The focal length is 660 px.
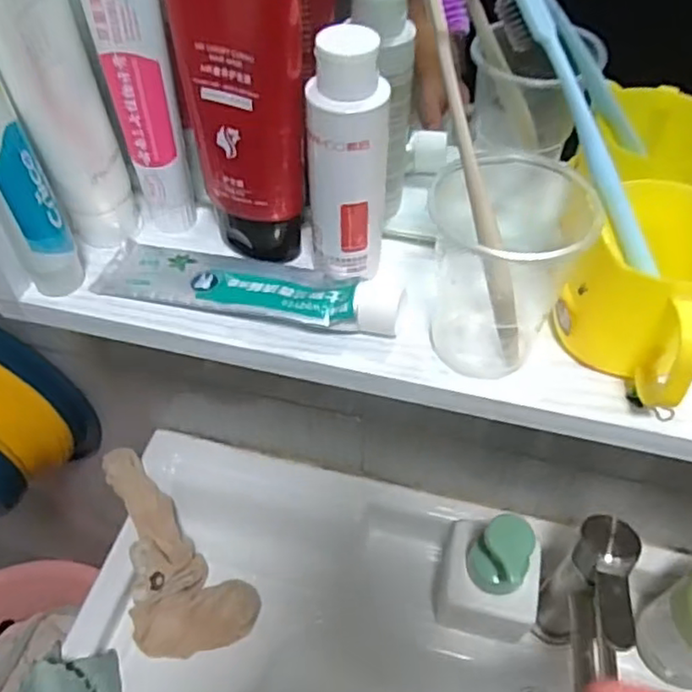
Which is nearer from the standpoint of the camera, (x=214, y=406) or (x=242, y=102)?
(x=242, y=102)

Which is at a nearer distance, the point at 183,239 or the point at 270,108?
the point at 270,108

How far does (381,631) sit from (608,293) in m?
0.47

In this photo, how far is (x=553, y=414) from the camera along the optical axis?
31.1 cm

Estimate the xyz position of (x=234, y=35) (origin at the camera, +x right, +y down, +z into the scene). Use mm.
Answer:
(-48, -133, 282)

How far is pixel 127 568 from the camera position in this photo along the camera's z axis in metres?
0.59

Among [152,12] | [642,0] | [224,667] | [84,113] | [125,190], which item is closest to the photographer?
[152,12]

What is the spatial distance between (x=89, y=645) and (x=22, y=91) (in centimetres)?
46.0

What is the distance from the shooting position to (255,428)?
2.064 ft

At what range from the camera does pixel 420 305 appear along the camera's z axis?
343 millimetres

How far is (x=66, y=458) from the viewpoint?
68.5 centimetres

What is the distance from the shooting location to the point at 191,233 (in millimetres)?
389

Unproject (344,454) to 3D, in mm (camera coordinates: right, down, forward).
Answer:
(-1, 100, 606)

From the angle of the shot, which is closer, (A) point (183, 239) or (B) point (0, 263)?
(B) point (0, 263)

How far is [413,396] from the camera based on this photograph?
0.33 metres

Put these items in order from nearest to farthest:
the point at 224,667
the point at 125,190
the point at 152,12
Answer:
1. the point at 152,12
2. the point at 125,190
3. the point at 224,667

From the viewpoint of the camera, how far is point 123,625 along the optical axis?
1.895ft

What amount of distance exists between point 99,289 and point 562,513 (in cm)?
44.8

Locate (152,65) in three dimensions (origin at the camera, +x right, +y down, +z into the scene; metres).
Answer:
(-0.093, -0.134, 0.314)

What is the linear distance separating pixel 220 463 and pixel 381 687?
26.9cm

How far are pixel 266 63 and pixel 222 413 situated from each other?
1.334 feet

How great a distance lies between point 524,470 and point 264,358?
30.8cm

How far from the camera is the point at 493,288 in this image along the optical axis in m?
0.30
